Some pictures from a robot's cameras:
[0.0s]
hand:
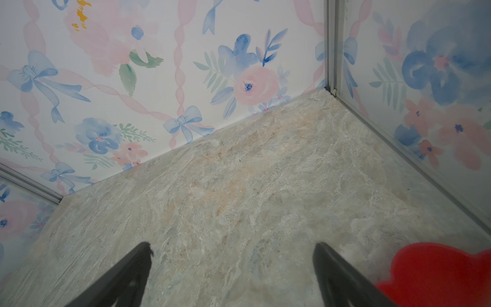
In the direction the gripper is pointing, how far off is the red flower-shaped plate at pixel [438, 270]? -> 6.9 cm
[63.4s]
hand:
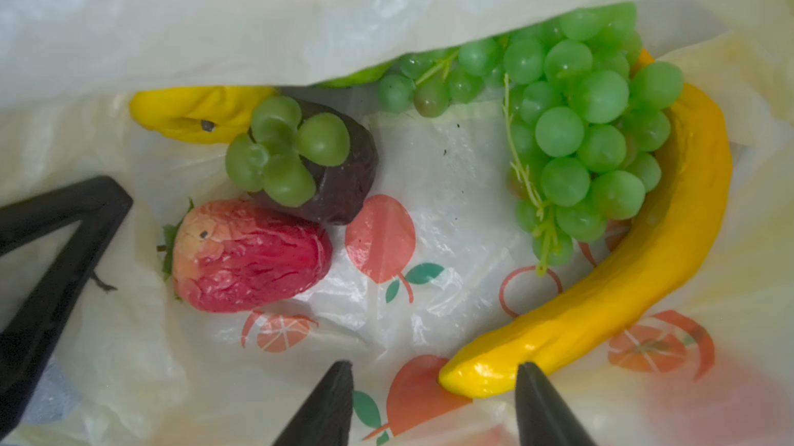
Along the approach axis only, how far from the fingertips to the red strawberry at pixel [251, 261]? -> 6.0 cm
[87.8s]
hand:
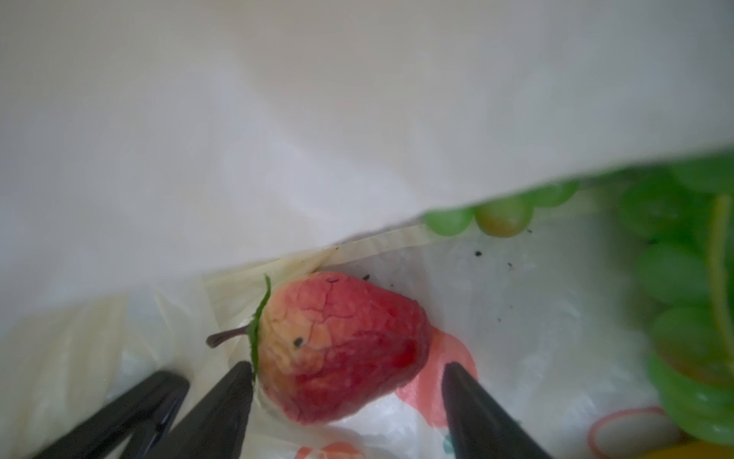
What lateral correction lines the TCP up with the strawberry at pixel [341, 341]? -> Left by 0.4 cm
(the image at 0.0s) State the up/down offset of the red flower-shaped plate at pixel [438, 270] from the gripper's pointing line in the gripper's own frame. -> Down by 12.7 cm
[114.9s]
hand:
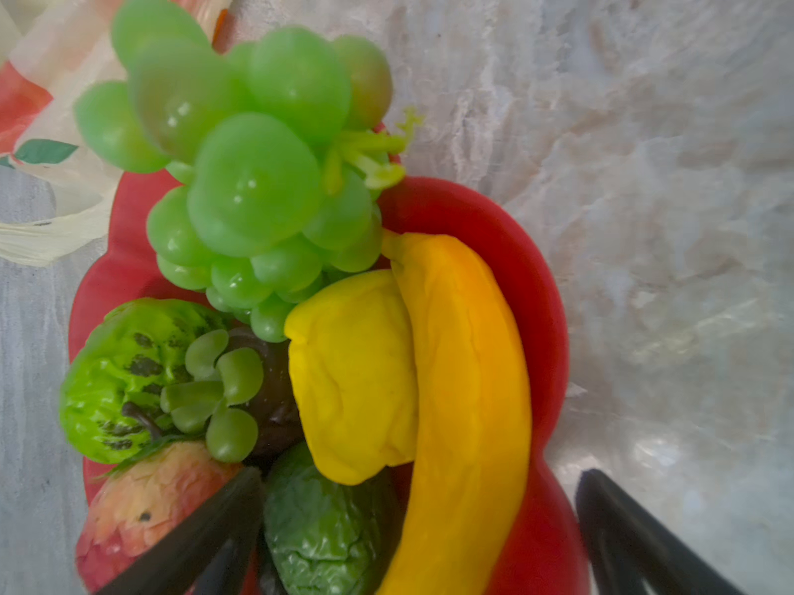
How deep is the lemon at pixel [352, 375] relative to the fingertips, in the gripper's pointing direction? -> 1.6 cm
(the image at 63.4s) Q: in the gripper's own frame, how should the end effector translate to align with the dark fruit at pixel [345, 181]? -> Left by 4.1 cm; up by 2.3 cm
